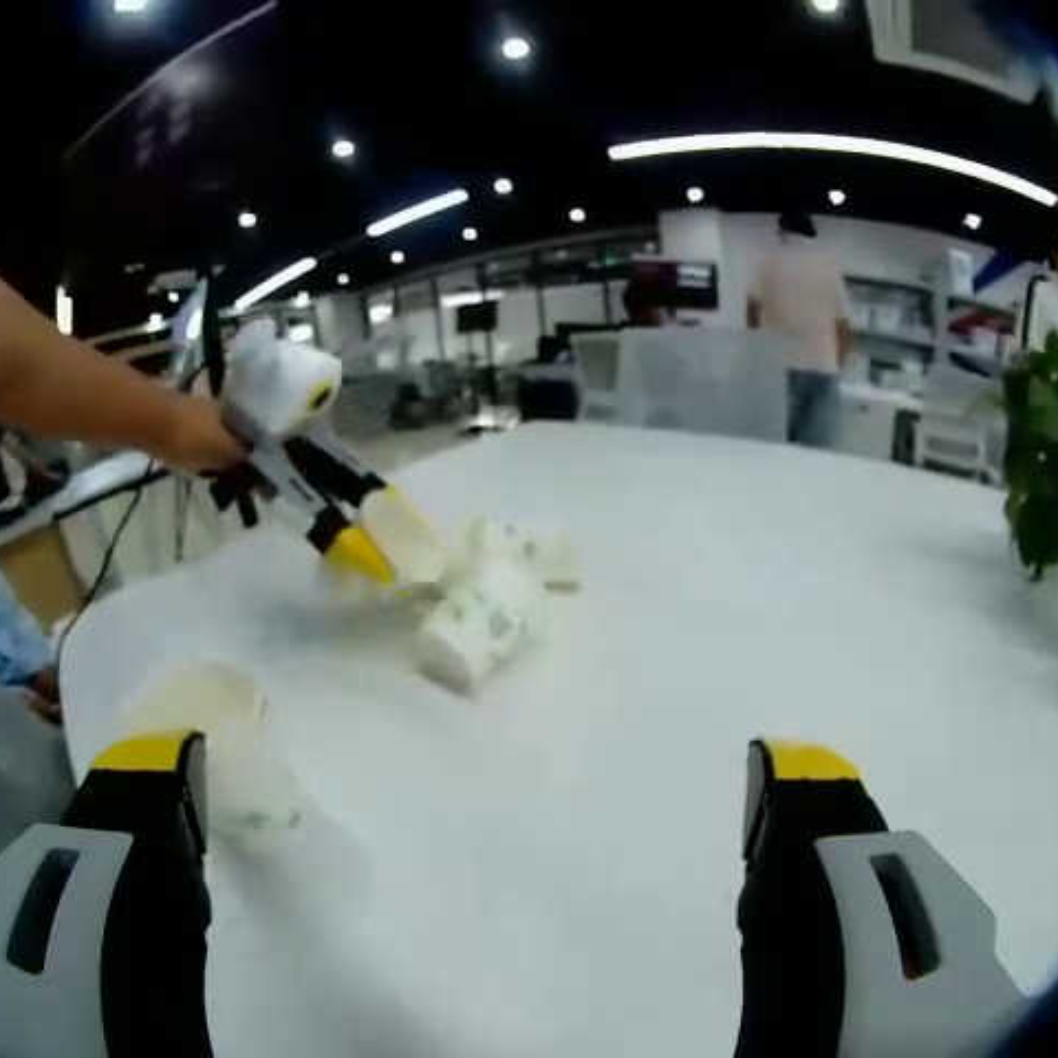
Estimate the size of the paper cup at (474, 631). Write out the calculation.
Physical size ≈ 10.9 cm
Edges: (430, 676), (533, 573)
Apparent size = sqrt((533 - 430)^2 + (676 - 573)^2) = 146 px
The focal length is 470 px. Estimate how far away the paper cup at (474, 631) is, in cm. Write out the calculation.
Distance from the camera = focal length * physical size / apparent size = 470 * 10.9 / 146 = 35.1 cm
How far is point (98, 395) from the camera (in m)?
0.233
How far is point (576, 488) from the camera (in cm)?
70.2
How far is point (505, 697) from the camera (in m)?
0.304
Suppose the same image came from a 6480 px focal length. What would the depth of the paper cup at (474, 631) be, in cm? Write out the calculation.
Distance from the camera = focal length * physical size / apparent size = 6480 * 10.9 / 146 = 483.8 cm
